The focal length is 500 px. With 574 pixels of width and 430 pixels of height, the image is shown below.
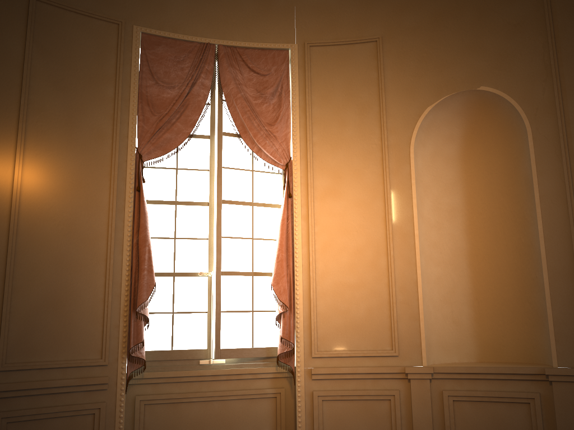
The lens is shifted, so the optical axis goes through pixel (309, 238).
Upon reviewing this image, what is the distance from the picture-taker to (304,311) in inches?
162

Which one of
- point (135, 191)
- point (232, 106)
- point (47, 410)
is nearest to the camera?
point (47, 410)

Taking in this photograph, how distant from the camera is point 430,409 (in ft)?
12.5

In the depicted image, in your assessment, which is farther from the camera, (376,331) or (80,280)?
(376,331)

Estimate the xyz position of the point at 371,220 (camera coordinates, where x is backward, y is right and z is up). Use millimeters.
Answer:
(-4215, 521, 145)

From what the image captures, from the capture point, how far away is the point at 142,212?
12.7ft

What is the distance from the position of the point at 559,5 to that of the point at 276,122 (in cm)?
244

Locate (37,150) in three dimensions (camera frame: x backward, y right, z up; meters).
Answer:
(-3.67, -2.01, 0.64)

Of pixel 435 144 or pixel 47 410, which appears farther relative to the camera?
pixel 435 144

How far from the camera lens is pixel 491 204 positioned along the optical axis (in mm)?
4364

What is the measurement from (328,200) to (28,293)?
93.9 inches

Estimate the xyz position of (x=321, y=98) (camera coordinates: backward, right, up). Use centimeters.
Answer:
(-445, 10, 125)

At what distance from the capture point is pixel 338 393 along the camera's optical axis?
13.0 ft

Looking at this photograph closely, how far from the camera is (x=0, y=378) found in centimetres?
331

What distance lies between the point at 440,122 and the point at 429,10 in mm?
988

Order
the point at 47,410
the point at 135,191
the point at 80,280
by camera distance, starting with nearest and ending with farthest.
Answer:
the point at 47,410 → the point at 80,280 → the point at 135,191

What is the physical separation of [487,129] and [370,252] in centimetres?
154

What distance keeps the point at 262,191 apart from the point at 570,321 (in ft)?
8.77

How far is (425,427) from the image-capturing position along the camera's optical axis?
380 cm

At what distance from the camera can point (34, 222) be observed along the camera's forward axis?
3.58 m

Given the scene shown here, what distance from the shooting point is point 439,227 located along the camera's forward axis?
14.4 ft

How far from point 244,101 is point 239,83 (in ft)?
0.61
